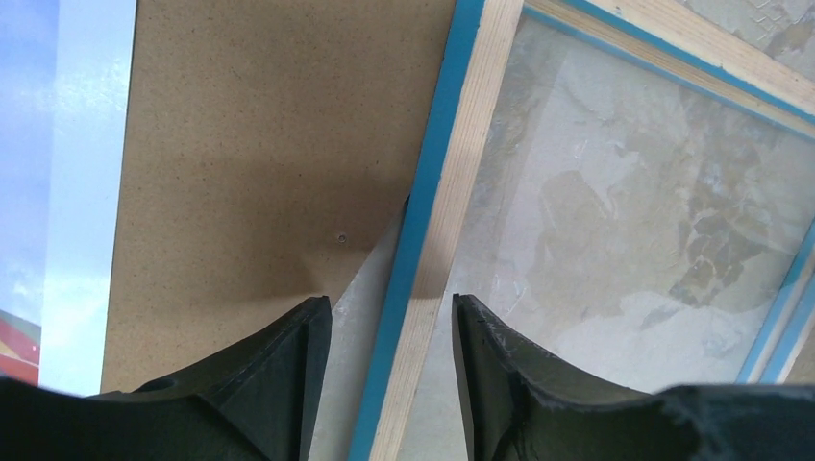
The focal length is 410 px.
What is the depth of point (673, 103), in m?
0.207
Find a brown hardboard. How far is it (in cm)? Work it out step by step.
Position in the image: (281, 85)
Edges: (122, 180), (401, 207)
Size in pixels = √((401 − 122)² + (207 − 180)²) = 280 px
Physical size ≈ 9.3 cm
Depth = focal length × physical size / size in pixels = 410 × 9.3 / 280 = 13.6 cm
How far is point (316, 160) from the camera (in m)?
0.146
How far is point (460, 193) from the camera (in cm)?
15.0
